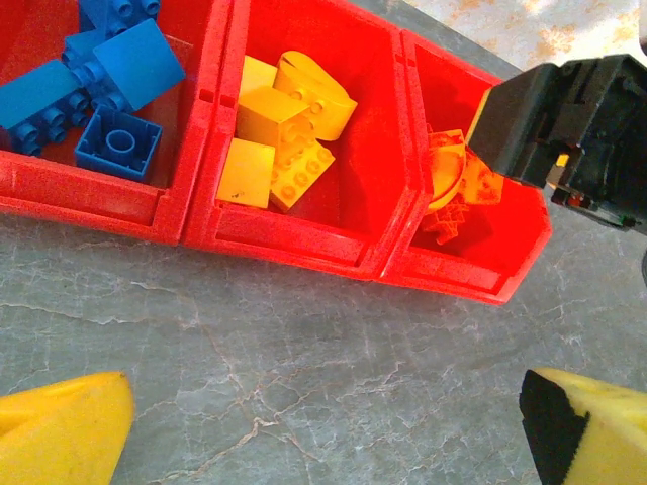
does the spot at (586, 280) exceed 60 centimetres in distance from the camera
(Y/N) N
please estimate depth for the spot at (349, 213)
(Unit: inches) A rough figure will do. 11 inches
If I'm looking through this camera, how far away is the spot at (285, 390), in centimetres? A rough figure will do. 23 centimetres
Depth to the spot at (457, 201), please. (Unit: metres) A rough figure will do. 0.32 metres
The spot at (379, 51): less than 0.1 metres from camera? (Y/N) N
